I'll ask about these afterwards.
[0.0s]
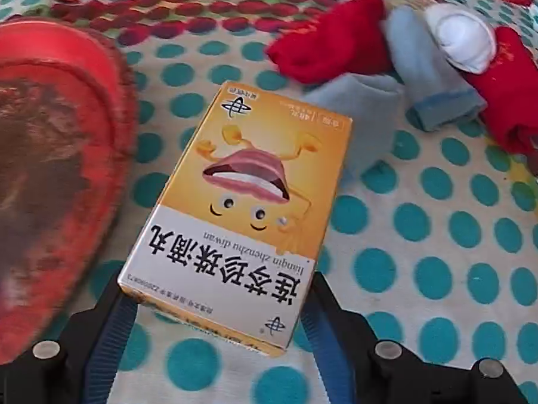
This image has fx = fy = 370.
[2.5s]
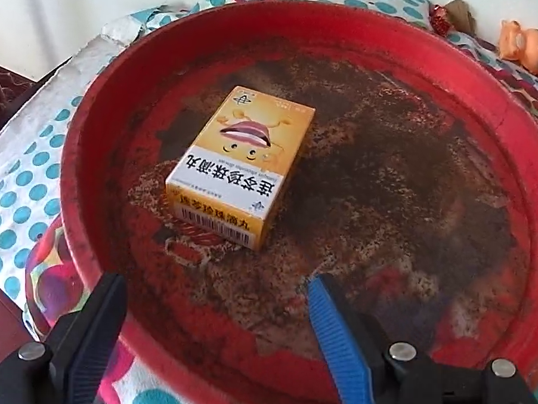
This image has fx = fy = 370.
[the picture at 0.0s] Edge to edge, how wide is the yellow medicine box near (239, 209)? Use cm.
About 5.1 cm.

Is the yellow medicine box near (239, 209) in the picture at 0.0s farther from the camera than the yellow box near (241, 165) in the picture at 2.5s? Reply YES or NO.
NO.

